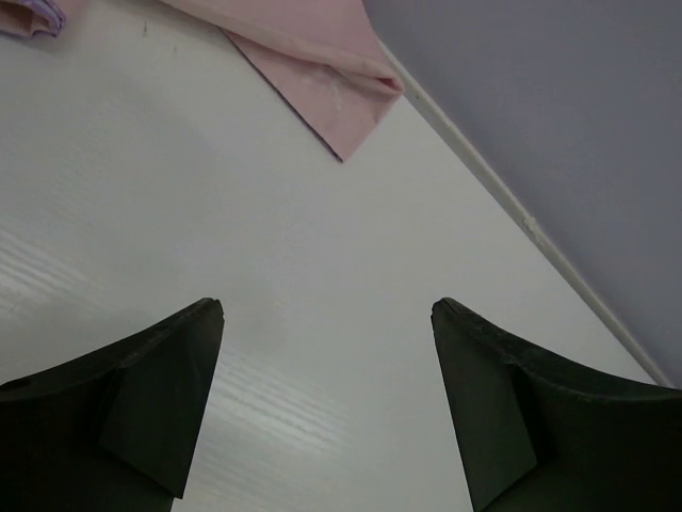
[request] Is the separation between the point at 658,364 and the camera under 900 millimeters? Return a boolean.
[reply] True
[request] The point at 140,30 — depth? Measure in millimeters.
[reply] 259 millimeters.
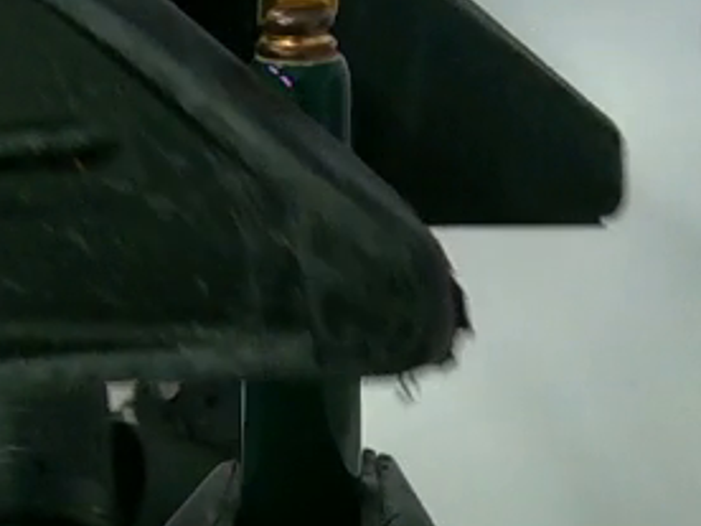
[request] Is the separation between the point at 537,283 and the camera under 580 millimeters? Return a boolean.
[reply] True
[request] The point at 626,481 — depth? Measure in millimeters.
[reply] 308 millimeters.
